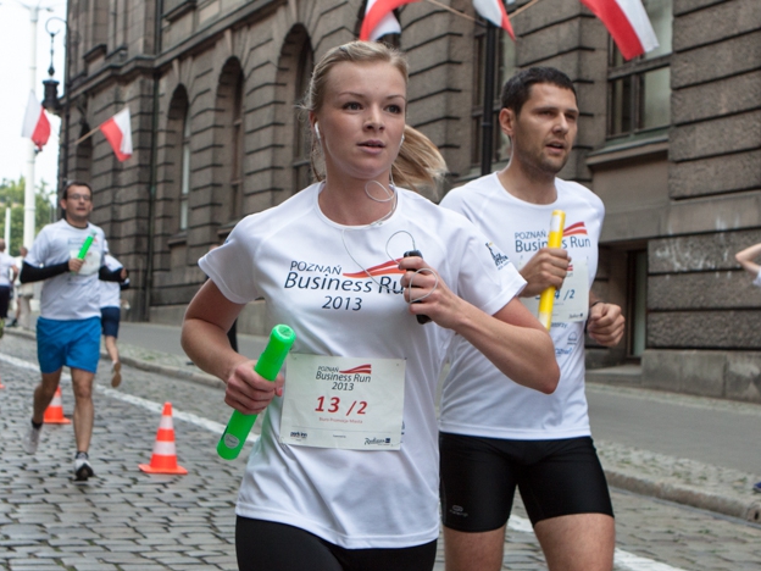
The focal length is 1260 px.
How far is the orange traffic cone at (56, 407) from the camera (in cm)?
1176.6
